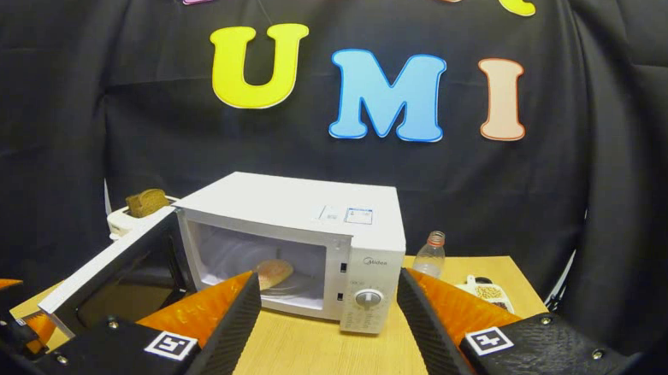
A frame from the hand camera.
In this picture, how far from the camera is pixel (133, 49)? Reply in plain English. In camera coordinates, pixel (133, 49) has a depth of 652 millimeters.
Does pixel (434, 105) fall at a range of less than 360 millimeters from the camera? No
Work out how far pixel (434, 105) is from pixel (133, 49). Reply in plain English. The straight-line distance between pixel (434, 105) and pixel (133, 49) is 1046 millimeters.
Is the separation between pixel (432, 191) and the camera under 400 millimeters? No
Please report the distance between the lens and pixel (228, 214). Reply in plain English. Looking through the camera, pixel (228, 214) is about 436 millimeters away.
